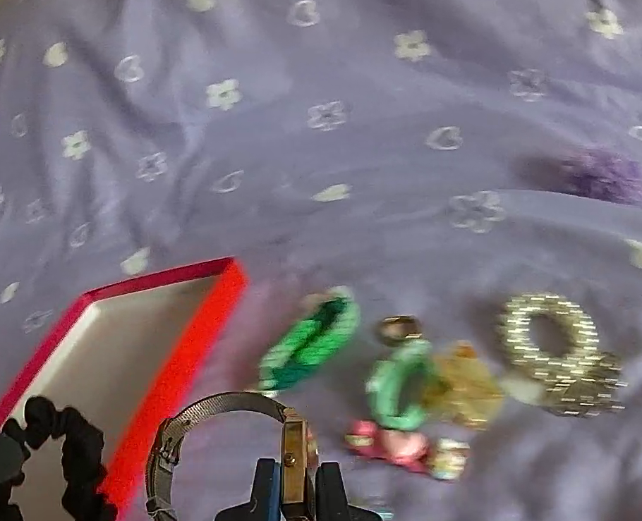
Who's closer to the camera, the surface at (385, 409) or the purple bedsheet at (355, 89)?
the surface at (385, 409)

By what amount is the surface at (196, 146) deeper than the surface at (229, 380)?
27.6 cm

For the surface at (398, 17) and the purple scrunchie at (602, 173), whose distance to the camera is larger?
the surface at (398, 17)

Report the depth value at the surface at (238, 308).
33.5 cm

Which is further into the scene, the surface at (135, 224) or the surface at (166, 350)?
the surface at (135, 224)

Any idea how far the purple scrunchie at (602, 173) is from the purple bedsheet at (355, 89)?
30.4 cm

